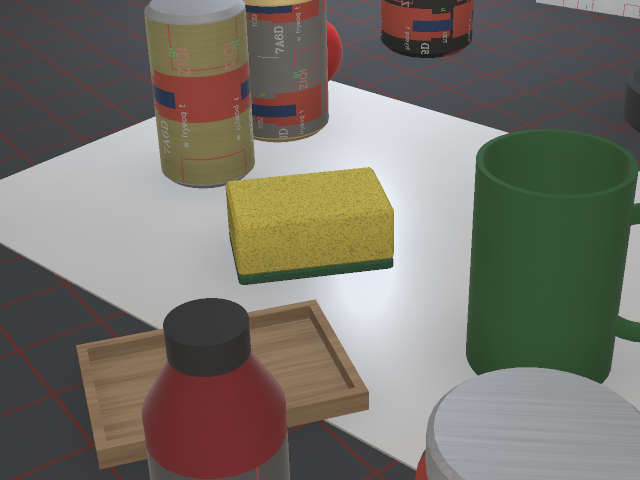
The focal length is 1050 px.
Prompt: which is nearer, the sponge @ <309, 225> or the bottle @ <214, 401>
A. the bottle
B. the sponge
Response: A. the bottle

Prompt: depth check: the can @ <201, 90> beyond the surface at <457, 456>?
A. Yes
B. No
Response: A. Yes

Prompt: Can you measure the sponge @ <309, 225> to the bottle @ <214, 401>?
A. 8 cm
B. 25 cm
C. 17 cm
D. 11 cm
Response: B. 25 cm

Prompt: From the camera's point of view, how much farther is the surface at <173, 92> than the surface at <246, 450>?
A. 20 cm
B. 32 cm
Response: B. 32 cm

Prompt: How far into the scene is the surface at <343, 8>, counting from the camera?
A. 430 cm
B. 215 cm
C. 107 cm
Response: C. 107 cm

